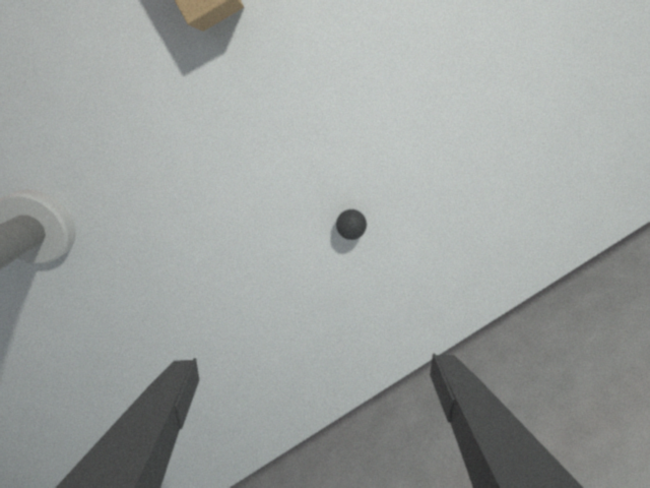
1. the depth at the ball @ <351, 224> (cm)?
46 centimeters
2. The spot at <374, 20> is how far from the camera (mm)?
418 millimeters
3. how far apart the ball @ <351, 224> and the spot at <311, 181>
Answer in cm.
7 centimeters
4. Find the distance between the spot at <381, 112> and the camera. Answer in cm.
45 centimeters
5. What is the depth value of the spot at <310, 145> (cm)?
47 centimeters
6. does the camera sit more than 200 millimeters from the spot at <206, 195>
Yes
